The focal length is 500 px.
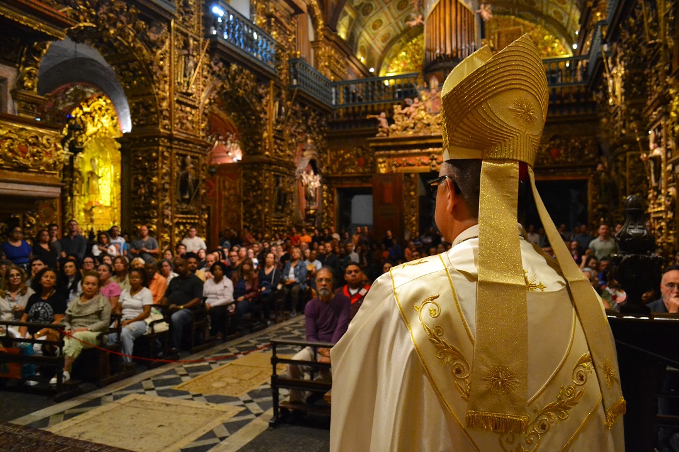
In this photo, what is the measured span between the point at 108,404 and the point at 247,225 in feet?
33.0

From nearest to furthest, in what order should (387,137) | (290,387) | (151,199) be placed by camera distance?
1. (290,387)
2. (151,199)
3. (387,137)

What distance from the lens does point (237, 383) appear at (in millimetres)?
5434

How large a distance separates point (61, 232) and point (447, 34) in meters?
14.1

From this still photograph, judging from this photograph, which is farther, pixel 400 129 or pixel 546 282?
pixel 400 129

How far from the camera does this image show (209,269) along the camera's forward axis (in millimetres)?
8852

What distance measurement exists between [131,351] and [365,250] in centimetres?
677

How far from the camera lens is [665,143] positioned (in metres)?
7.04

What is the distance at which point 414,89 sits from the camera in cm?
1866

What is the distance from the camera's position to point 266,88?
14398 millimetres

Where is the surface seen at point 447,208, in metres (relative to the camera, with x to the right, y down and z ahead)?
(0.32, -0.05, 1.46)

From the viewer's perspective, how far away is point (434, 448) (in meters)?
1.20

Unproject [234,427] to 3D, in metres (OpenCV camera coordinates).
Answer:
(-0.89, 1.70, 4.21)

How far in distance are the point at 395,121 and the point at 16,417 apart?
14.2 m

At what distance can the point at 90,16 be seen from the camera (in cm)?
870

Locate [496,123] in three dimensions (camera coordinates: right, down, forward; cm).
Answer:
(43, -28, 135)

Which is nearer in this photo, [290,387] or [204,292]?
[290,387]

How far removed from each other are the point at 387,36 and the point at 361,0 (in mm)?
2856

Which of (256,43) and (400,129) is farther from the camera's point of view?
(400,129)

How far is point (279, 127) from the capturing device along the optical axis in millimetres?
15055

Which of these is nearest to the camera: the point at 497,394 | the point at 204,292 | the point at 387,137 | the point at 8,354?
the point at 497,394

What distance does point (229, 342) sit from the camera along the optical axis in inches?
291

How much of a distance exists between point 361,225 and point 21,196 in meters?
14.2
